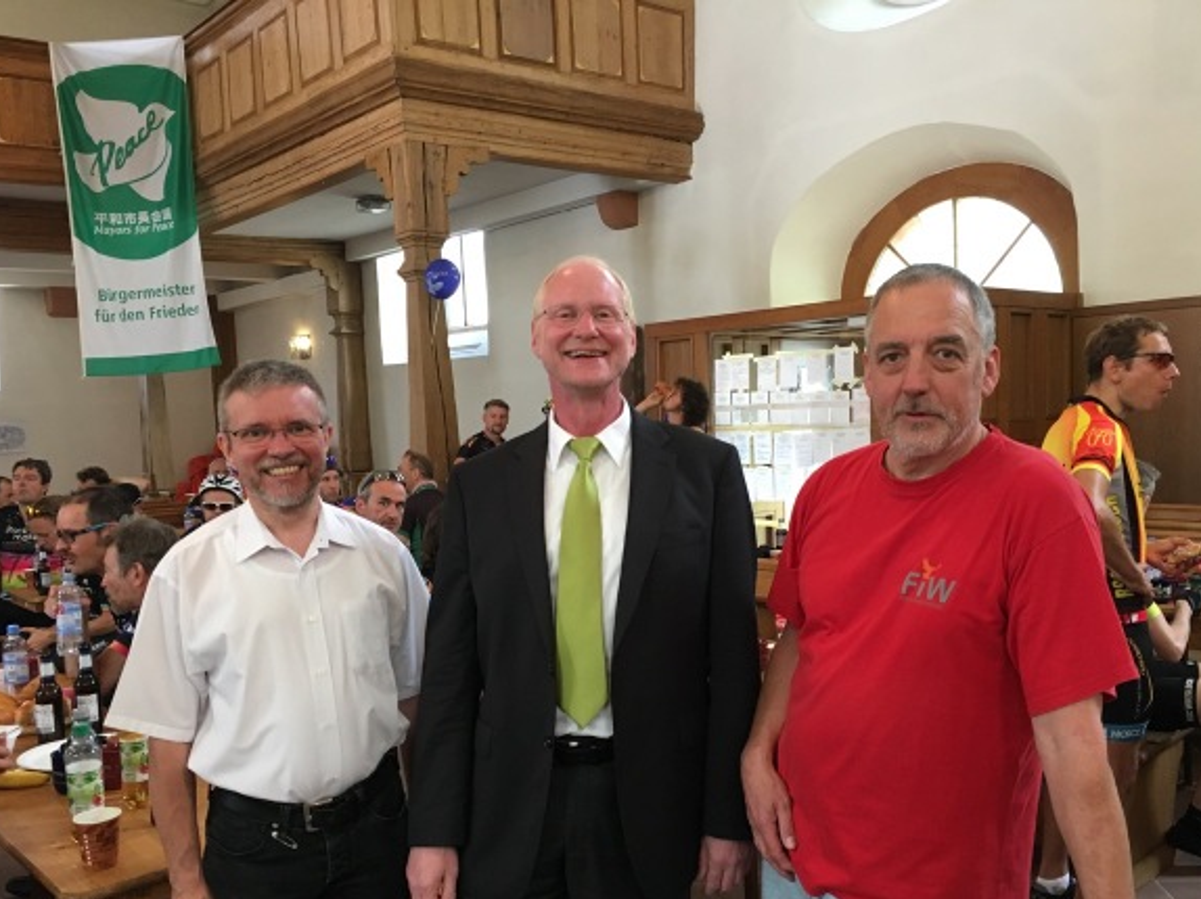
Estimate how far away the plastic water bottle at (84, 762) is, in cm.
257.4
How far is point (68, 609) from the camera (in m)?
3.74
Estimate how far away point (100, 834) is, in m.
2.25
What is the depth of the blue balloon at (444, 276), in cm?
689.1
